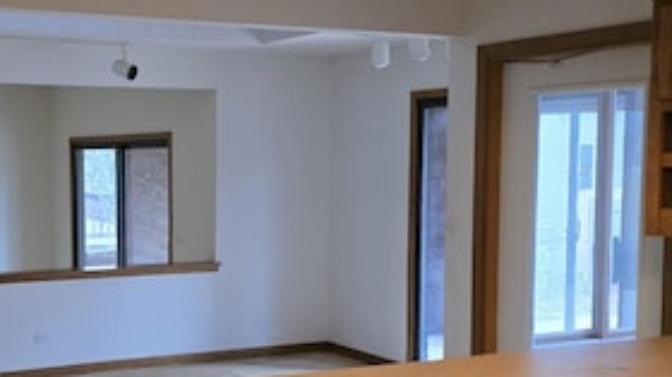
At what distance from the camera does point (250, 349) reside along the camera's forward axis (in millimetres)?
7779

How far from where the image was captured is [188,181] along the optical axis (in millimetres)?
8046

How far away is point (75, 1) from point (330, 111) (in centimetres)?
441

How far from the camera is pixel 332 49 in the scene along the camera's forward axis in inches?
290

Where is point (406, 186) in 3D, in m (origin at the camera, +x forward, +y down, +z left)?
(7.06, -0.01, -0.48)

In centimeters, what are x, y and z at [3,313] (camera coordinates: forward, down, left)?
(676, 87, 232)

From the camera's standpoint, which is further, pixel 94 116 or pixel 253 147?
pixel 94 116

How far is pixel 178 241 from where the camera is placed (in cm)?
819

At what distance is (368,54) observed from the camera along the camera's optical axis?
7.44m

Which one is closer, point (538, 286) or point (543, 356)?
point (543, 356)

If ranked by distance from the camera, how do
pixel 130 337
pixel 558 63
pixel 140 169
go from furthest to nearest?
pixel 140 169 > pixel 130 337 > pixel 558 63

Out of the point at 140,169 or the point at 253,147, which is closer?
the point at 253,147

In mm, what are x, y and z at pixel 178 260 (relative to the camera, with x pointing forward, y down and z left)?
(8194, 596, 1305)

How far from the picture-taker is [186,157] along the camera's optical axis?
808 cm

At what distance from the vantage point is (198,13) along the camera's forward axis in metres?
3.92

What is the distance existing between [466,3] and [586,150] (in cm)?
83

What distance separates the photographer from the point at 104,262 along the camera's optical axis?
9.77 meters

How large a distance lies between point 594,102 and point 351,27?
1.08 metres

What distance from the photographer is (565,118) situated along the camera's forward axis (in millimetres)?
4403

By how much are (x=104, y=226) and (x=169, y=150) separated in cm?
170

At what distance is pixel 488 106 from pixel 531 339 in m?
1.01

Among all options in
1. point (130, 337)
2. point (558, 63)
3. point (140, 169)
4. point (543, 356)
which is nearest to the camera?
point (543, 356)

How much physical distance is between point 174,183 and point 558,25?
477 centimetres
